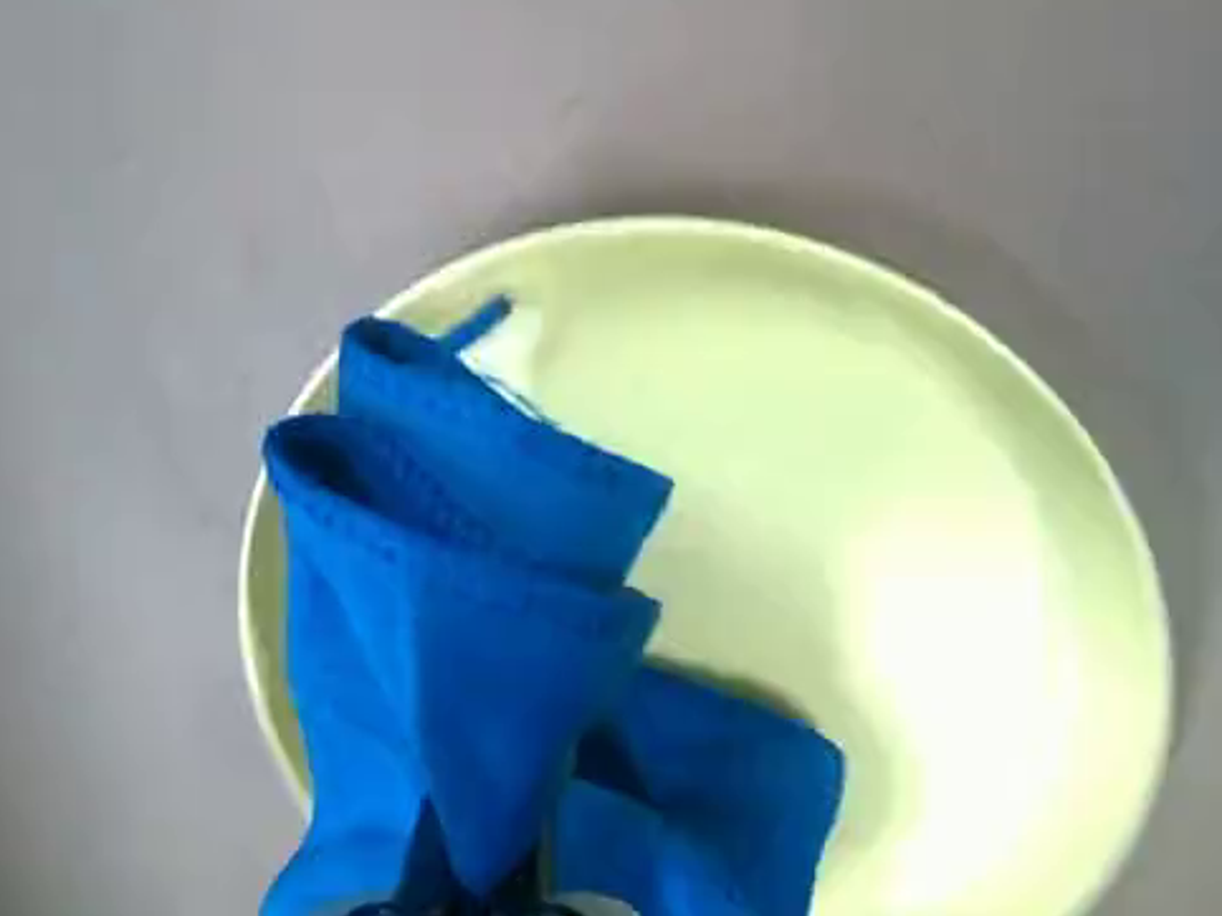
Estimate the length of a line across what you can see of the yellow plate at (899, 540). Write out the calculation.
True span ≈ 8.7 cm
Edge pixels: (672, 656), (1060, 403)
Span in pixels = √((1060 − 672)² + (656 − 403)²) = 463 px
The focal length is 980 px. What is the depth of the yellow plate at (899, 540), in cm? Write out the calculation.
Distance = focal length × true span / span in pixels = 980 × 8.7 / 463 = 18.4 cm
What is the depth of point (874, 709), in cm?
19.9
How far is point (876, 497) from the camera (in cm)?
18.5
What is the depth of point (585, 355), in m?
0.19
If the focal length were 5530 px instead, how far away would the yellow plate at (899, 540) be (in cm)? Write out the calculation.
Distance = focal length × true span / span in pixels = 5530 × 8.7 / 463 = 103.9 cm
